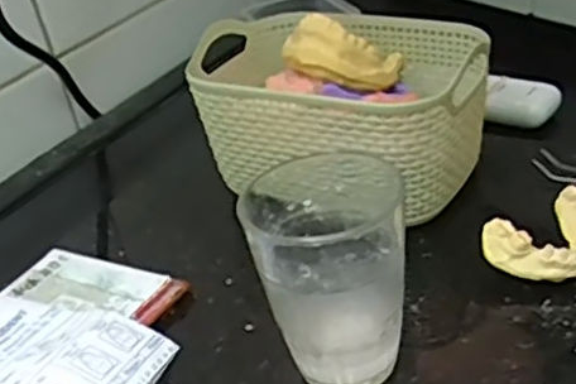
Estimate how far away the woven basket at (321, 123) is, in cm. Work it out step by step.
Endpoints: (186, 79), (487, 79)
Physical size ≈ 18.5 cm
Apparent size = 487 - 186 = 301 px
Focal length ≈ 790 px
Distance from the camera = focal length * physical size / apparent size = 790 * 18.5 / 301 = 48.6 cm
